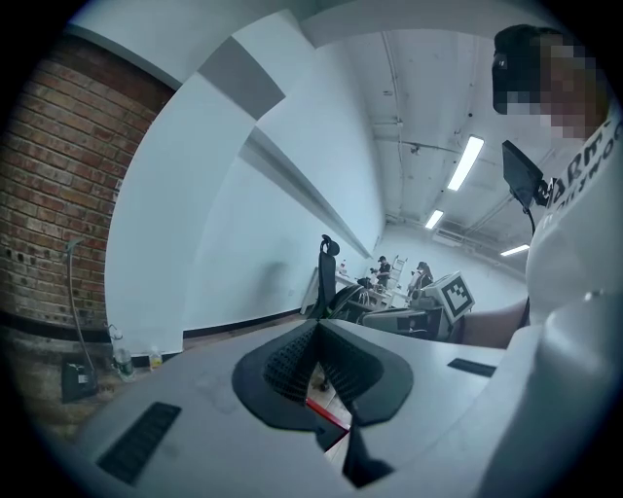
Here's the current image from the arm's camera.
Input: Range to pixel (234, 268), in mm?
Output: ~1029 mm
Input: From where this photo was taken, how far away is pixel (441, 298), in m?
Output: ~0.177 m
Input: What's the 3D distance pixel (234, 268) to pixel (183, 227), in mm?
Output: ~558 mm
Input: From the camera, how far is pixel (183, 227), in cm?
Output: ~53.2 cm
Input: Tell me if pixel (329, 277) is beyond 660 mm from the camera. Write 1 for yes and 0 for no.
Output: 1
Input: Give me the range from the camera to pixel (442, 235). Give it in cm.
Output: ~377.8 cm
